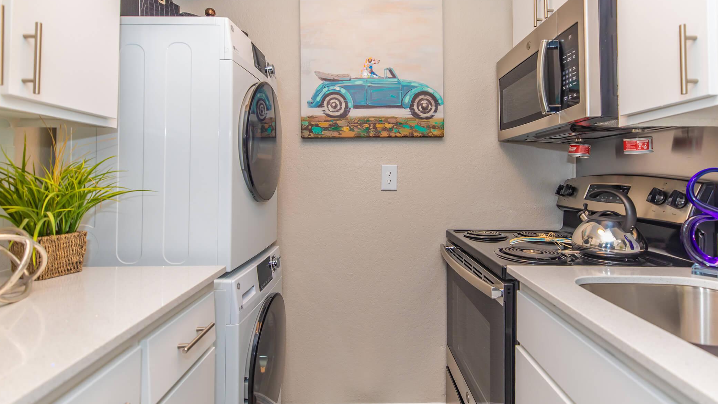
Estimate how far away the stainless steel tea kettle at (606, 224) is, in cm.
135.8
